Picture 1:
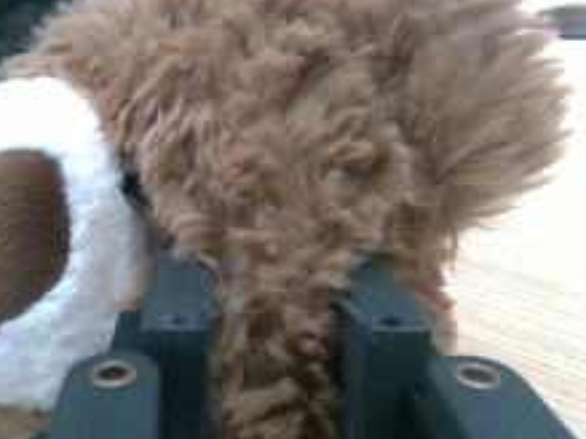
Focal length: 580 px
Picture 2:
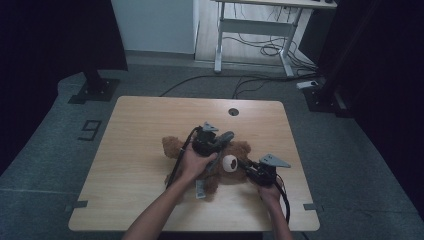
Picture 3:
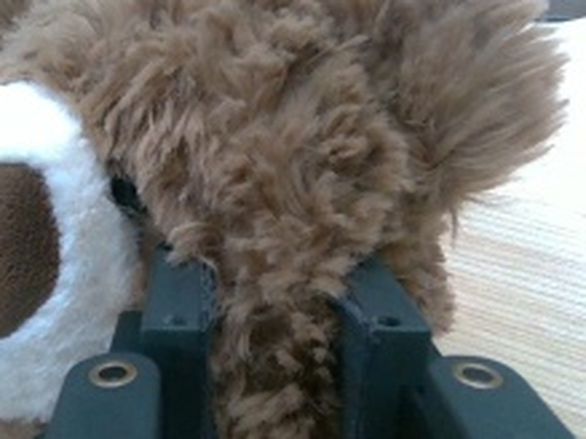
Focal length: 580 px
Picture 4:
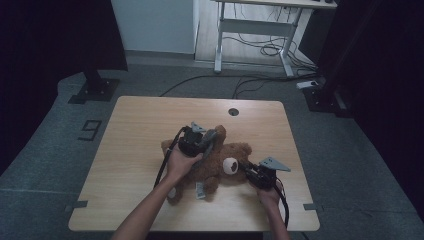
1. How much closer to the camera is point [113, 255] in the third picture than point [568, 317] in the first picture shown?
8.0cm
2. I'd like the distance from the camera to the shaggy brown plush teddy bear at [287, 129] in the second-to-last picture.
9.1cm
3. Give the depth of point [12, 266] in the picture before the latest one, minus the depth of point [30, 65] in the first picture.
2.3cm
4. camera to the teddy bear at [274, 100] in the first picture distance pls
8.8cm
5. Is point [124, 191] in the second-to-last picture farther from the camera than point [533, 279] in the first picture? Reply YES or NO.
NO
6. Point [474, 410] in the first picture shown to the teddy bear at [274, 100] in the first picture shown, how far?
5.0cm
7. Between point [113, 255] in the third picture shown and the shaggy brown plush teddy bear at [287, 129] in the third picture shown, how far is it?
3.9cm
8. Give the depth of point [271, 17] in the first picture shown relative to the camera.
9.2cm
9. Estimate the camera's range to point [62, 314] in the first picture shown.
8.7cm
